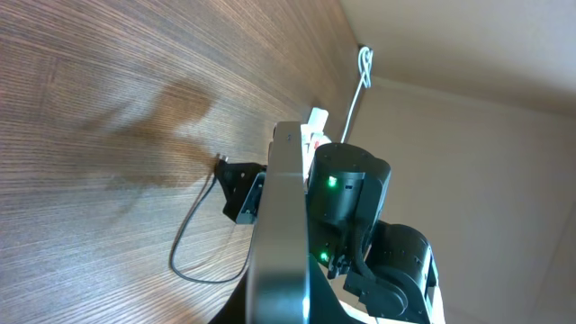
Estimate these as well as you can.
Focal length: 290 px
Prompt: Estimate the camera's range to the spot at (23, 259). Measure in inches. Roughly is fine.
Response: 9 in

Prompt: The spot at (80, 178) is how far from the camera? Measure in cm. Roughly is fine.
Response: 25 cm

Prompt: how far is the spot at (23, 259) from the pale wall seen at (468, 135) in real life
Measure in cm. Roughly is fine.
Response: 101 cm

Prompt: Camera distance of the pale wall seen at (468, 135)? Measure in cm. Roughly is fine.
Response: 88 cm

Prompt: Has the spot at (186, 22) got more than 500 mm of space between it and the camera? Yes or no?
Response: no

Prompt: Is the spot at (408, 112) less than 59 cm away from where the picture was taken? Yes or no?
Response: no

